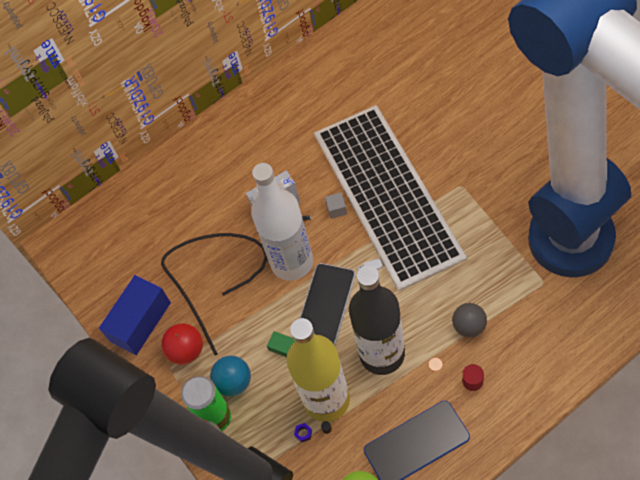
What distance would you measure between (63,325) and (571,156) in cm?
178.5

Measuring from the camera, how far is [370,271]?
139.0 cm

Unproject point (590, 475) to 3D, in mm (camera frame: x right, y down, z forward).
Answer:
(661, 575, 2445)

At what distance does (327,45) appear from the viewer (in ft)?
6.438

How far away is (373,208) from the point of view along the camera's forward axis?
1761mm

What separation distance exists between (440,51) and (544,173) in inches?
13.04

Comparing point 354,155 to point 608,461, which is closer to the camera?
point 354,155

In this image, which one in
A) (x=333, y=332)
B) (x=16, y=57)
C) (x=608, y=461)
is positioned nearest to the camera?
(x=16, y=57)

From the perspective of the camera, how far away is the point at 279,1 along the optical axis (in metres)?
1.847

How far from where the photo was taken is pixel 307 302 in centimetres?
170.2

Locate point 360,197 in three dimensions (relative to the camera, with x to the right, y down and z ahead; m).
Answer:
(0.072, -0.075, 1.774)

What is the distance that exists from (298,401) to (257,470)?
1.149ft

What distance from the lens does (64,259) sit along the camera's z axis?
1.810 meters

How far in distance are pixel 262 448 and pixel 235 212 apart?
0.441 m

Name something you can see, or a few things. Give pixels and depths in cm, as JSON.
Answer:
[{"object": "keyboard", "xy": [389, 198], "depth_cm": 176.6}, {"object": "bottle", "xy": [317, 373], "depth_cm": 143.4}]

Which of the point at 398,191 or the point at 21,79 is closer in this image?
the point at 21,79

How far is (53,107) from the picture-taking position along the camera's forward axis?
1655mm

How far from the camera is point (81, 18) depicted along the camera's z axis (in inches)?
61.46
